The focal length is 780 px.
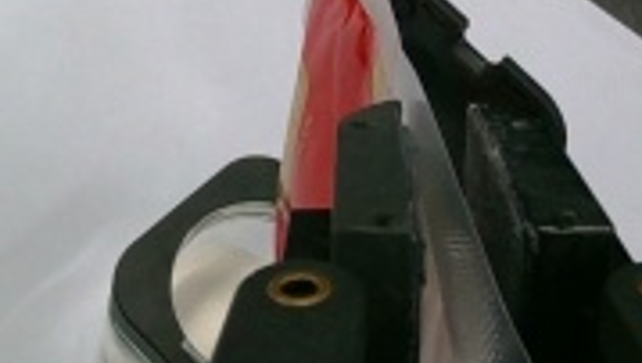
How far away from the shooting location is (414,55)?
0.696 feet

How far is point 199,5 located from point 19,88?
9.2 cm

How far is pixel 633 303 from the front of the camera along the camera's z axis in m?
0.071

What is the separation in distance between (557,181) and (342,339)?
0.116 feet

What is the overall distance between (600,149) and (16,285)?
0.289 metres

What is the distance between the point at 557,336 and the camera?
82mm

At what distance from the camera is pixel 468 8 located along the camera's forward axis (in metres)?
0.422

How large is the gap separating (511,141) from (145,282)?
0.153m

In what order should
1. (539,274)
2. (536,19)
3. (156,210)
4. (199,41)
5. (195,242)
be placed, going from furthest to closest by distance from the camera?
(536,19)
(199,41)
(156,210)
(195,242)
(539,274)

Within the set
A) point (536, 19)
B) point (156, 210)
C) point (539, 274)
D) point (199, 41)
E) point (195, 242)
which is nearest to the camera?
point (539, 274)

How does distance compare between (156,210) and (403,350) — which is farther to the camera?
(156,210)

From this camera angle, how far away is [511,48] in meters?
0.418

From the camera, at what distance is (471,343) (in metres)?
0.083

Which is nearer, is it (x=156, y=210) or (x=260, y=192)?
(x=260, y=192)

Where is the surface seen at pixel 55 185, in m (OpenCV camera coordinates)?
(-0.106, 0.001, 0.316)

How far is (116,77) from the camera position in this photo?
34.5 cm

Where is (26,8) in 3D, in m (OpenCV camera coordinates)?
(-0.130, -0.077, 0.347)

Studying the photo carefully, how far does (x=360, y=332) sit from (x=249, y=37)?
0.318 m

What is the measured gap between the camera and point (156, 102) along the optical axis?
345 mm

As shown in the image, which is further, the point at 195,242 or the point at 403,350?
the point at 195,242

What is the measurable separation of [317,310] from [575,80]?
38.2 centimetres

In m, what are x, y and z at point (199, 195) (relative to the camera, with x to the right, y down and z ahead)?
(-0.037, 0.004, 0.243)

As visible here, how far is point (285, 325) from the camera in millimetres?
70
